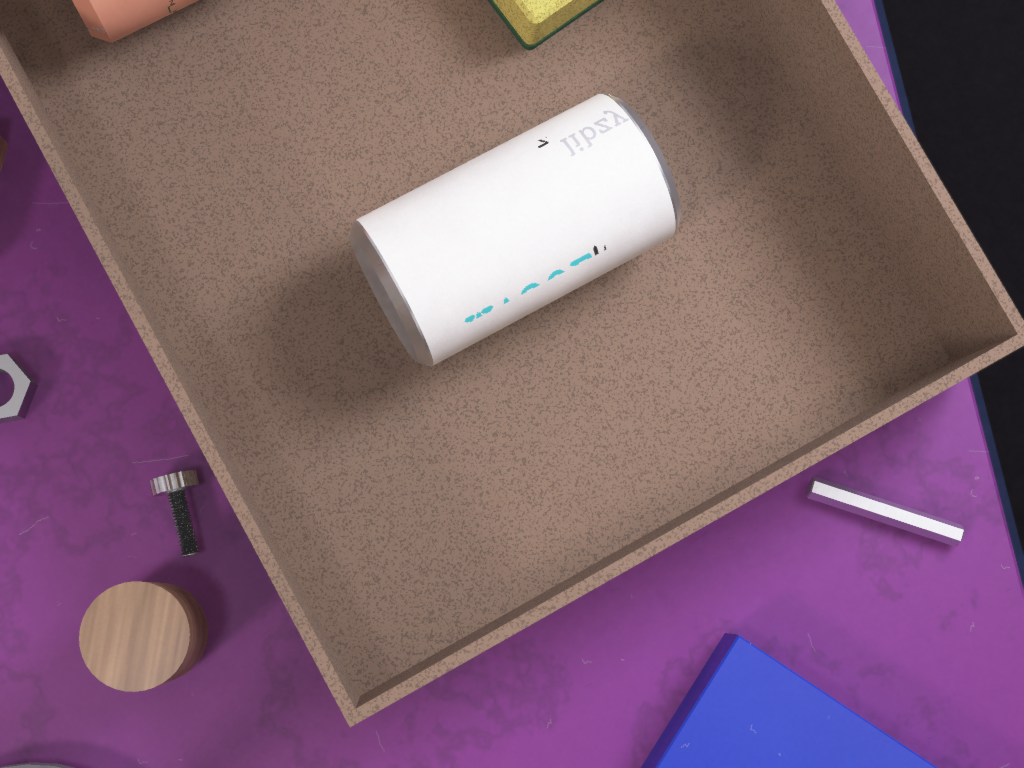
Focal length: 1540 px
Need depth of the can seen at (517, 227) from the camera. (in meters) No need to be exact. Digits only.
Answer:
0.59
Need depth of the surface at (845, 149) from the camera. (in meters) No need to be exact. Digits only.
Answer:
0.66
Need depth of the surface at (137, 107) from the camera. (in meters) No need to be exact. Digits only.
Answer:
0.66
